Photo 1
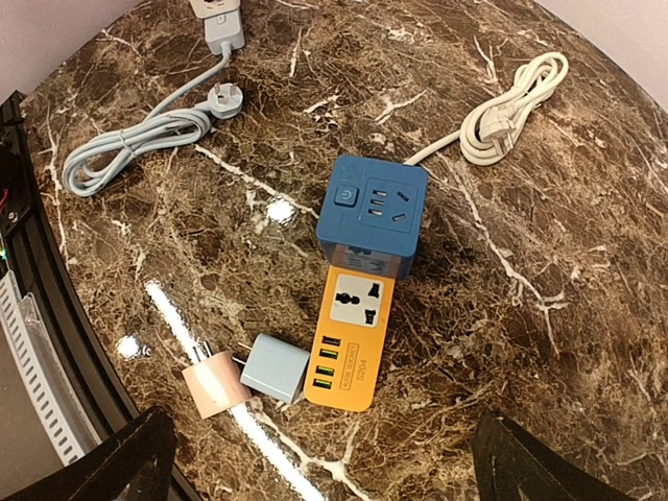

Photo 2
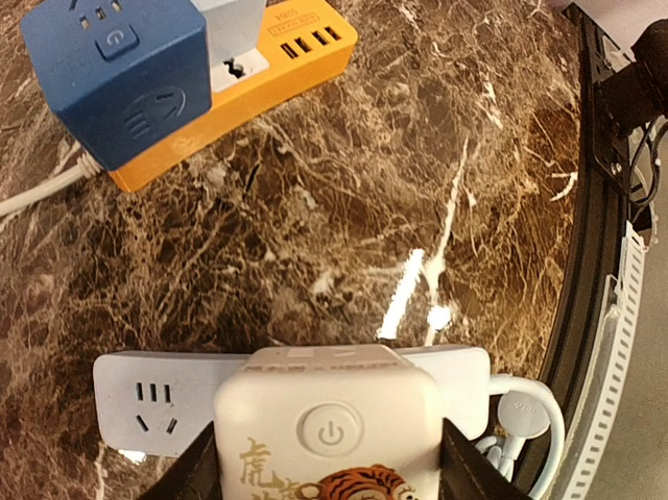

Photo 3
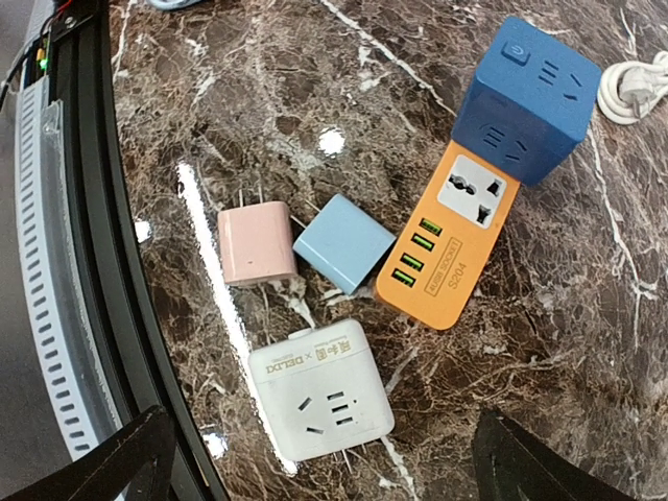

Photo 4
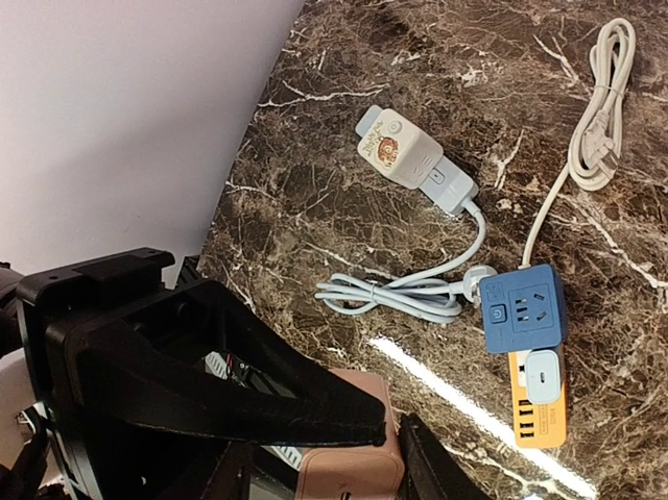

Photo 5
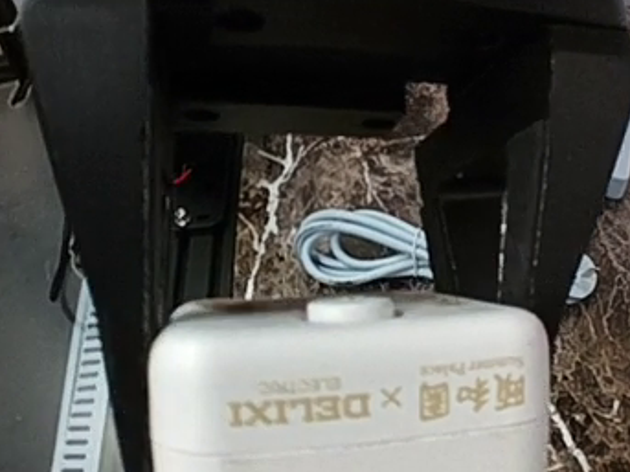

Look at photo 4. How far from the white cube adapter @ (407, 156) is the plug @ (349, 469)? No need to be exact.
28 centimetres

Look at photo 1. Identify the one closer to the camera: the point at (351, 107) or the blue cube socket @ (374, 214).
the blue cube socket @ (374, 214)

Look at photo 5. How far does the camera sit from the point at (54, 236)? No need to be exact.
54 centimetres

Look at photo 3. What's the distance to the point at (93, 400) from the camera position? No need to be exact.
21 centimetres

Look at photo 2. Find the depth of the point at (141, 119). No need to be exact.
12 centimetres

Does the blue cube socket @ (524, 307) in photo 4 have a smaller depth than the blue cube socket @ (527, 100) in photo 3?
no

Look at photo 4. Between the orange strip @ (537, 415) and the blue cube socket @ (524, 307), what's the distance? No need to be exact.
12 centimetres

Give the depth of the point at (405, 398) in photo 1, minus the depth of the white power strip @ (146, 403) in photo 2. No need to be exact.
13 centimetres

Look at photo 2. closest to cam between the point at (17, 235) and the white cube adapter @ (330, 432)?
the white cube adapter @ (330, 432)

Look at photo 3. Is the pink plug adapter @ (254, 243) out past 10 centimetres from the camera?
yes

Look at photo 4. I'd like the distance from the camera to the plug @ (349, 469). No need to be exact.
8 centimetres

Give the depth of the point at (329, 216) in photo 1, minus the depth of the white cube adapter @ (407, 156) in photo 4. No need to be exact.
-11 centimetres

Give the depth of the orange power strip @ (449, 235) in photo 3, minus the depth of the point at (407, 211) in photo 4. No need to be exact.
-22 centimetres

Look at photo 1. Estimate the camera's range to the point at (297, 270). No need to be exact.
29 centimetres

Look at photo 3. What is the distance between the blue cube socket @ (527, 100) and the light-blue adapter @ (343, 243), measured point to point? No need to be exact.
12 centimetres

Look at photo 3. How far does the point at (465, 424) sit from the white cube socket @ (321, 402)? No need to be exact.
11 centimetres

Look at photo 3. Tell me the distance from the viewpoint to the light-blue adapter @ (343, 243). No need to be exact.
19 centimetres

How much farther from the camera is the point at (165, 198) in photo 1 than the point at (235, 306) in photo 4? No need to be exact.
21 centimetres

